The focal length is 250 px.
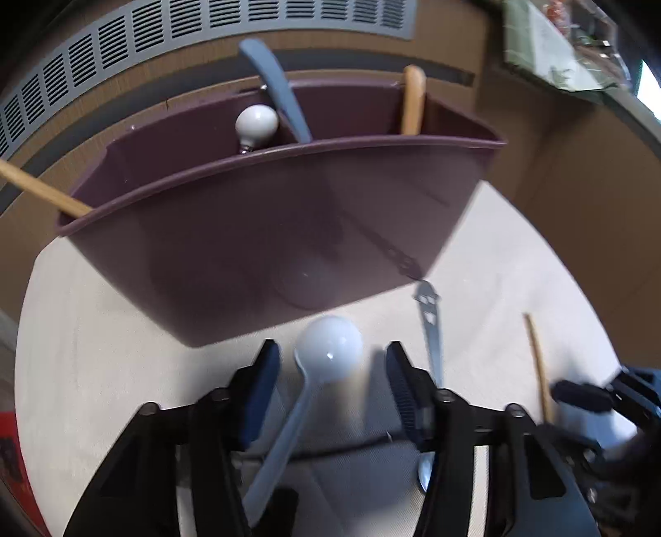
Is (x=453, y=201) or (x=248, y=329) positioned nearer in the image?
(x=453, y=201)

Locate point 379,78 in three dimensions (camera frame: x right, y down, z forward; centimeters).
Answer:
(5.9, -25.2, 24.2)

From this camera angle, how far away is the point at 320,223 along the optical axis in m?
0.09

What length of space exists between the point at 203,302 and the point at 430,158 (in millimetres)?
107

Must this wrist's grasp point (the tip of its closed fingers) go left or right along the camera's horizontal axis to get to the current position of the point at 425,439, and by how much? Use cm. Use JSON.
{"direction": "right", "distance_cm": 2.9}

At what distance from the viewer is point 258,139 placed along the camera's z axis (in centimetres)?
10.3

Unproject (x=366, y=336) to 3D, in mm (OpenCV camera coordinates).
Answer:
(20, 33, 142)

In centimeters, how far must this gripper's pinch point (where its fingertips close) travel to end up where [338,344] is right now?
0.6

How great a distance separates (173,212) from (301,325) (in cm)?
9.9

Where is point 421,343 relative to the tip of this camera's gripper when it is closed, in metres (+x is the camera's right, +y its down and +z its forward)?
(0.053, 0.003, 0.010)

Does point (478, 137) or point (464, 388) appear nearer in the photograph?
point (478, 137)

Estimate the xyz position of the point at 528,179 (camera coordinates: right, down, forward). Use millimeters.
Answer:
(603, -306, 563)

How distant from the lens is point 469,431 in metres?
0.06

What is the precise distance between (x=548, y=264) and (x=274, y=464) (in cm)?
28.0

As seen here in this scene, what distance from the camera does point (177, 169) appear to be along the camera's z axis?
0.11 meters

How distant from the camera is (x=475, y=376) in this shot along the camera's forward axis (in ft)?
0.42

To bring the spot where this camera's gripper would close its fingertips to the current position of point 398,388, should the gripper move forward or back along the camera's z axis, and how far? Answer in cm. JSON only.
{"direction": "back", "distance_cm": 3.7}

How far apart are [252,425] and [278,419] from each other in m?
0.05

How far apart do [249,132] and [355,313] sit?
0.377 feet

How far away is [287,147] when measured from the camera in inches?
2.37

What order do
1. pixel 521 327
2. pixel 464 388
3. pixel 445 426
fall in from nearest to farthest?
pixel 445 426, pixel 464 388, pixel 521 327

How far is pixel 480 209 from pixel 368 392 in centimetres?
20.8

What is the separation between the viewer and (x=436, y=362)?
13.4 cm

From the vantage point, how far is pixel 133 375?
115 mm

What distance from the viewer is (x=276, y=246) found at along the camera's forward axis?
90 mm

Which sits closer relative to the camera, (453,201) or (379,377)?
(453,201)

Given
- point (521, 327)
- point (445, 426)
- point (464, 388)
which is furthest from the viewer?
point (521, 327)
